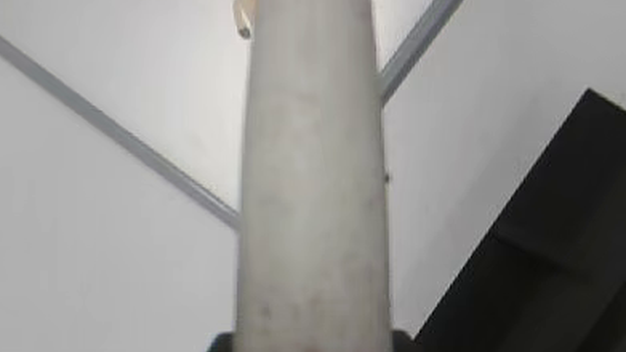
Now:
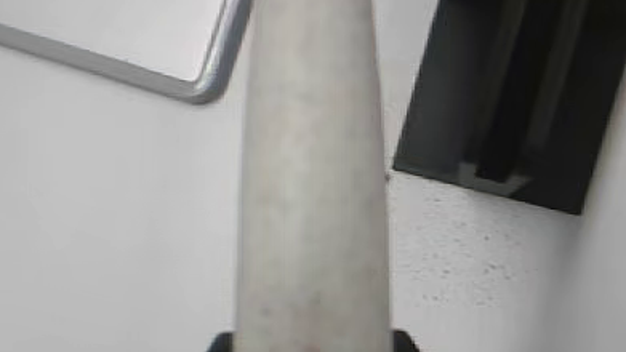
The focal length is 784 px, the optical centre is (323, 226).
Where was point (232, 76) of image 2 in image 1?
hidden
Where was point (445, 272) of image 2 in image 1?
out of view
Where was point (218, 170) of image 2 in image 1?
hidden
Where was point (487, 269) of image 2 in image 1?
out of view
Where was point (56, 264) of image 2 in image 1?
[95, 334]
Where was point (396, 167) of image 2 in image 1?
out of view
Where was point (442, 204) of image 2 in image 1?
out of view
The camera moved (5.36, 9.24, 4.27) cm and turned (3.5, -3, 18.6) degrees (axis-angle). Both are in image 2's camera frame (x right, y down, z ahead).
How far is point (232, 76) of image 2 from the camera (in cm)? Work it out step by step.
Match in image 1: hidden, so can't triangulate
Depth by eye: about 34.6 cm
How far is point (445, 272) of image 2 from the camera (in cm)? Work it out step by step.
Match in image 1: out of view, so can't triangulate
Depth by eye: about 32.8 cm
